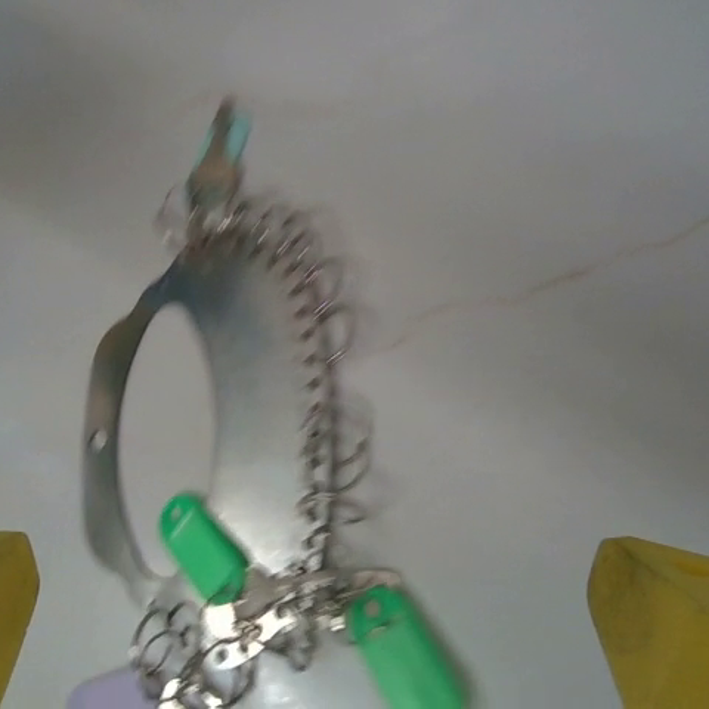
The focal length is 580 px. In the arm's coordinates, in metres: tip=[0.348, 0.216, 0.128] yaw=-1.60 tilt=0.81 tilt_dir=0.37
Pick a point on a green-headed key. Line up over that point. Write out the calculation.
Green-headed key: pixel (411, 668)
Going straight down, the gripper lands at: (434, 536)
Gap right in the image ≈ -0.008 m
Gap up in the image ≈ -0.039 m
Image right, in the arm's axes = (cos(yaw), sin(yaw)) = (cos(-1.60), sin(-1.60)) = (-0.029, -1.000)
Image up, in the arm's axes = (-sin(yaw), cos(yaw)) = (1.000, -0.029)
Move = gap right × image right + gap up × image up = -0.008 × (-0.029, -1.000) + (-0.039) × (1.000, -0.029) = (-0.039, 0.009) m
Goal = tip + move = (0.348, 0.216) + (-0.039, 0.009) = (0.309, 0.225) m
Length of the move = √((-0.039)² + 0.009²) = 0.040 m
Lined up to begin with (within 0.02 m)? 0.040 ≥ 0.02, so no
